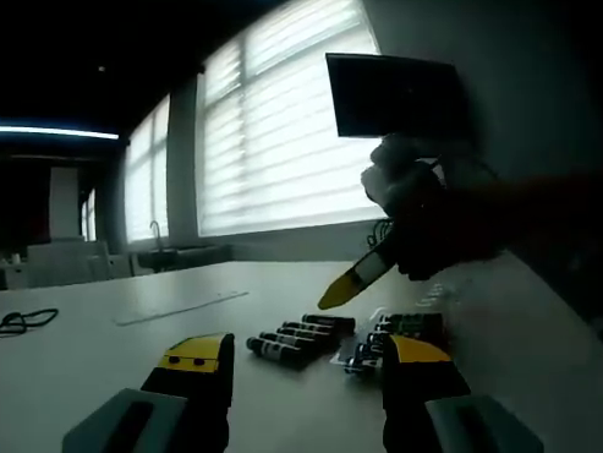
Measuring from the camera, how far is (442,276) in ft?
1.522

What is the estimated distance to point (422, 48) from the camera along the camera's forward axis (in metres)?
0.911

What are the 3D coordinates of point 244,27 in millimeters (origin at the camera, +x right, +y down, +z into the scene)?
(-497, -1748, 1719)

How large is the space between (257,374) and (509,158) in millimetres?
1091

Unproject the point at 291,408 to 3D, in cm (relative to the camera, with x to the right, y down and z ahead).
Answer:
(-0.7, 12.6, 14.8)

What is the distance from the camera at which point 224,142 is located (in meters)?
1.861

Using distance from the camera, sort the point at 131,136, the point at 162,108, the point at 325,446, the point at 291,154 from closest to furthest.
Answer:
1. the point at 325,446
2. the point at 291,154
3. the point at 162,108
4. the point at 131,136

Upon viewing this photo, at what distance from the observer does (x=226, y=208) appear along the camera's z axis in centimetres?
187.1

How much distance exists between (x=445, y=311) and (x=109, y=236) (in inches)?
200.07

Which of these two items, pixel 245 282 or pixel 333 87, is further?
pixel 333 87

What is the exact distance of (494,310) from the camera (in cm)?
23.7

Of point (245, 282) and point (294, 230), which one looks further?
point (294, 230)

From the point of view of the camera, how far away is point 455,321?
0.242 meters

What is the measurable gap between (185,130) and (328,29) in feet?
5.204

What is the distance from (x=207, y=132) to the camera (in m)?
1.996

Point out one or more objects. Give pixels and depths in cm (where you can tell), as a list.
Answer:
- clear box (395, 326)
- monitor (393, 93): 81.2 cm

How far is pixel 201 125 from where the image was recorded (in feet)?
6.716

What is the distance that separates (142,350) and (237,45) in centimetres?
229.9
